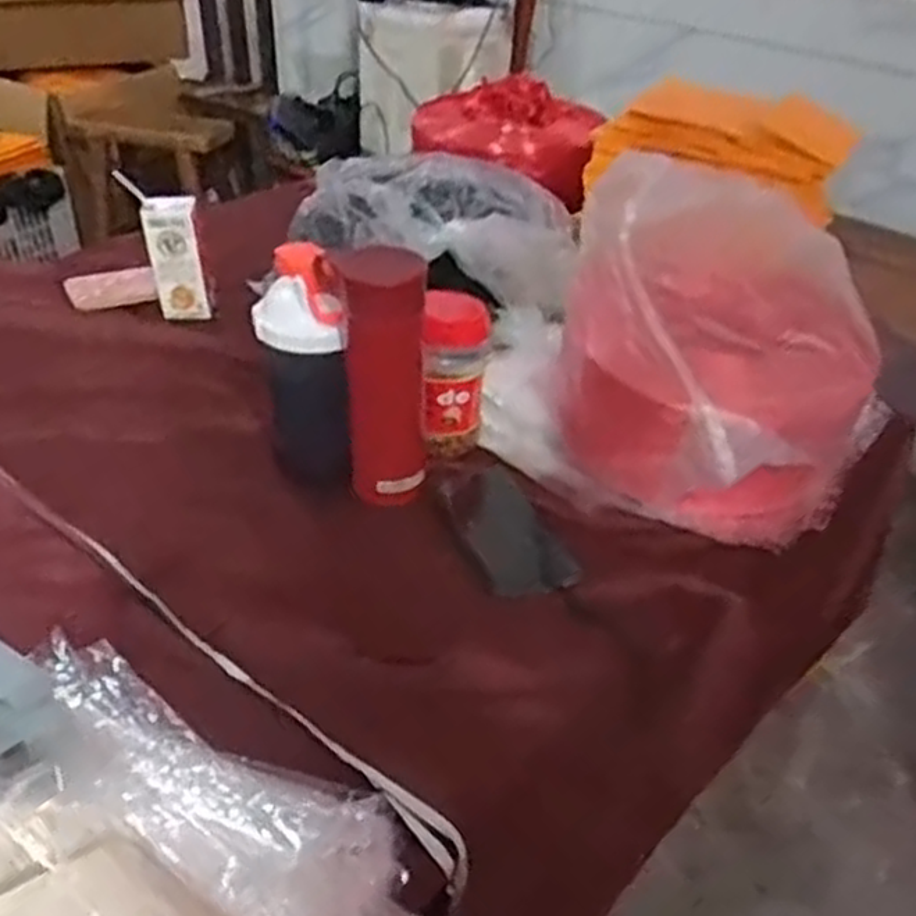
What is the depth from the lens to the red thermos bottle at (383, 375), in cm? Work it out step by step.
Opposite edges: (378, 247), (377, 505)
Real span across the view: about 21.4 cm
Span in pixels = sqrt((378 - 377)^2 + (505 - 247)^2) = 258 px
Focal length: about 970 px
Distance = focal length * real span / span in pixels = 970 * 21.4 / 258 = 80.5 cm
